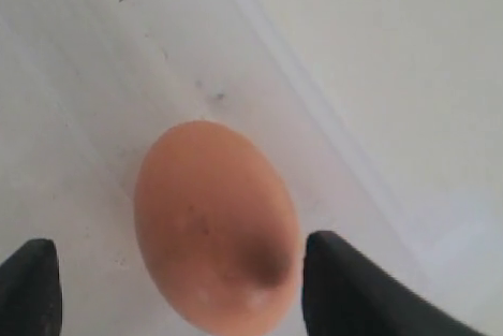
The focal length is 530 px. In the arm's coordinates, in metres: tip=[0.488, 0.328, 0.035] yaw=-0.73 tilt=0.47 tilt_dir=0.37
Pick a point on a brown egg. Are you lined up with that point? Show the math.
Brown egg: pixel (217, 229)
Going straight down, the gripper lands at: (173, 270)
Offset right in the image ≈ 0.010 m
Offset up in the image ≈ 0.010 m
Image right, in the arm's axes = (cos(yaw), sin(yaw)) = (cos(-0.73), sin(-0.73)) = (0.745, -0.667)
Image up, in the arm's axes = (-sin(yaw), cos(yaw)) = (0.667, 0.745)
Move = offset right × image right + offset up × image up = 0.010 × (0.745, -0.667) + 0.010 × (0.667, 0.745) = (0.014, 0.001) m
New position = tip + move = (0.488, 0.328) + (0.014, 0.001) = (0.502, 0.329) m
Distance to move = √(0.014² + 0.001²) = 0.014 m
Lined up (within 0.02 m)? 0.014 < 0.02, so yes
